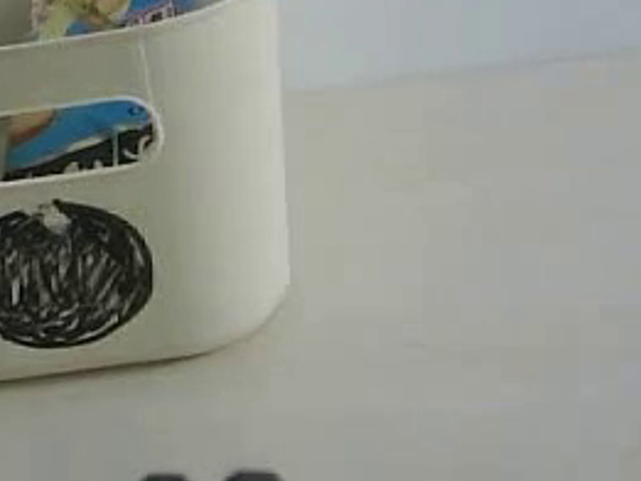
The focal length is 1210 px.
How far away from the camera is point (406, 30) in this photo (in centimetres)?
65.4

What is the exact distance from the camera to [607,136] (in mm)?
592

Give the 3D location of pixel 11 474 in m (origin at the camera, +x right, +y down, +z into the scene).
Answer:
(-0.110, 0.083, 0.423)

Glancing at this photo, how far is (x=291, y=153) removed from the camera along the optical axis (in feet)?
2.001

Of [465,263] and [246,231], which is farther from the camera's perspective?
[465,263]

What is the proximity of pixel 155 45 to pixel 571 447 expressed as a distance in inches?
7.51

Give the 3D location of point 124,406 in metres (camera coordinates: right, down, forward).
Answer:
(-0.074, 0.062, 0.451)

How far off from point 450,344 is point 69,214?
0.499ft

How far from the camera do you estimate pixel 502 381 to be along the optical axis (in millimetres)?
444

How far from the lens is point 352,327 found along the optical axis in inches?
18.88

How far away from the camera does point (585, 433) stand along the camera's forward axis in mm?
417

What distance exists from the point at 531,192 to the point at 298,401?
0.171 metres

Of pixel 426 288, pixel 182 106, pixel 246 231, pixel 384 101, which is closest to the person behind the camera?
pixel 182 106

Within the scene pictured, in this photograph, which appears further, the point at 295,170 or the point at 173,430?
the point at 295,170

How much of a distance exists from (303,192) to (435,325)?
0.125 m

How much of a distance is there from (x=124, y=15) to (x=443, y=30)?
19.3 cm

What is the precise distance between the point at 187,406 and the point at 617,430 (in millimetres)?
151

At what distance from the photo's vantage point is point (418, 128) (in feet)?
2.031

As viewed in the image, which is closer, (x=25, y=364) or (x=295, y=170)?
(x=25, y=364)

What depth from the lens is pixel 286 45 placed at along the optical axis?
2.147 feet

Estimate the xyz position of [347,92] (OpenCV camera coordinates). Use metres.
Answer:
(0.015, -0.081, 0.664)

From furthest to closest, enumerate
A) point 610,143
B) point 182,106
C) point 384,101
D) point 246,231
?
1. point 384,101
2. point 610,143
3. point 246,231
4. point 182,106

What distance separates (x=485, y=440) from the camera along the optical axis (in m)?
0.419
